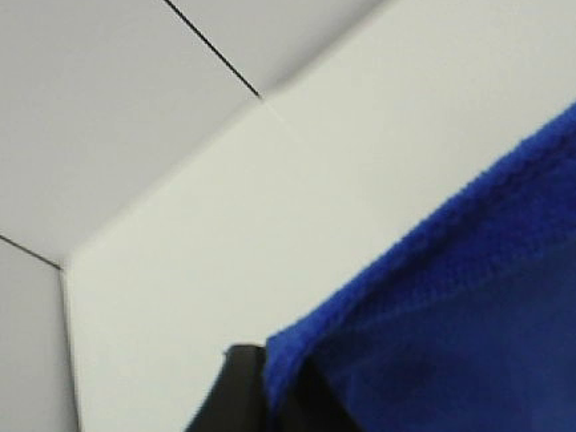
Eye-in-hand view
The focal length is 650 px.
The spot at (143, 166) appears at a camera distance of 878 mm.
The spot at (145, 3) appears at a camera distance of 739 mm.
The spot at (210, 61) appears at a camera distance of 814 mm.
